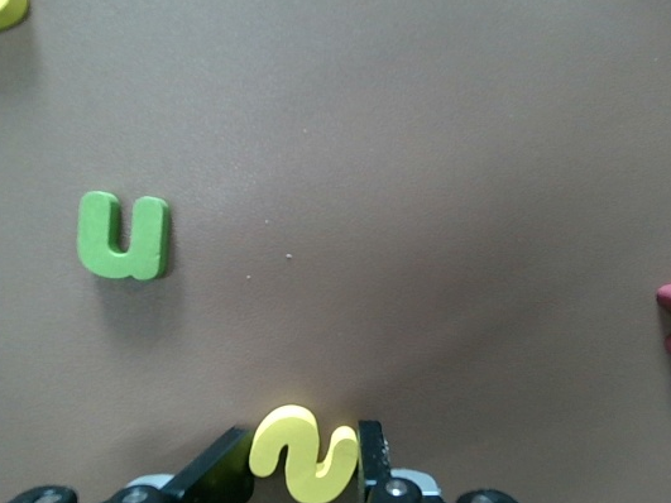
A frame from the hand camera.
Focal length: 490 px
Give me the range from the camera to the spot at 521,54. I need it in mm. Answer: 152 mm
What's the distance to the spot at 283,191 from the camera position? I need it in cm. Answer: 14.7 cm
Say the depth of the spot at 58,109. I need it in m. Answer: 0.140 m
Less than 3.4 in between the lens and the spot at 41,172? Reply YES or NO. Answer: NO
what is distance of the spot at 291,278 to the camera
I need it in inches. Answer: 5.8 in
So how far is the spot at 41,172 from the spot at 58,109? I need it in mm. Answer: 19 mm
